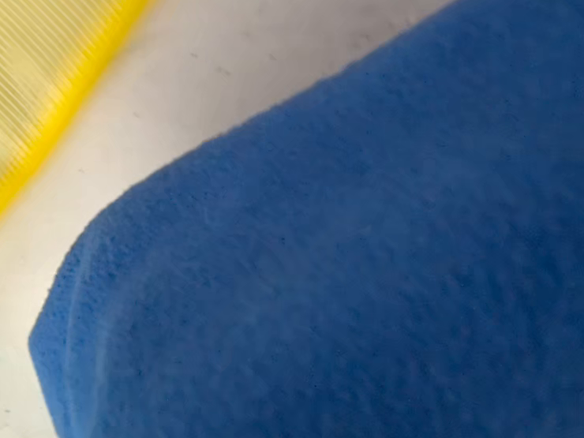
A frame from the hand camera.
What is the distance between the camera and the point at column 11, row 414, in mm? 244
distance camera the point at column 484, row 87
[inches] 3.5
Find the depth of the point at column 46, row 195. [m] 0.213
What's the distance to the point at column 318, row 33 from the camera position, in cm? 19.3
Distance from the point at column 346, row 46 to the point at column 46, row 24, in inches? 4.6
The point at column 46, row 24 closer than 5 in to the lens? No.
